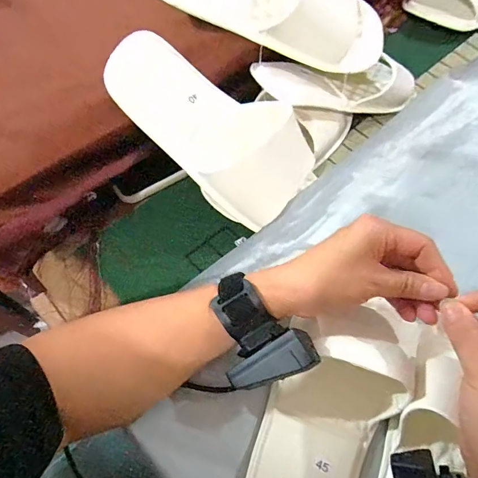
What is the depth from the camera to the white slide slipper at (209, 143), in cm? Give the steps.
Opposite edges: (130, 34), (294, 197)
Physical size across the line of sight ≈ 21.6 cm
Size in the image = √((294 - 130)² + (197 - 34)²) = 231 px
Focal length ≈ 380 px
Distance = focal length · physical size / size in the image = 380 · 21.6 / 231 = 35.5 cm
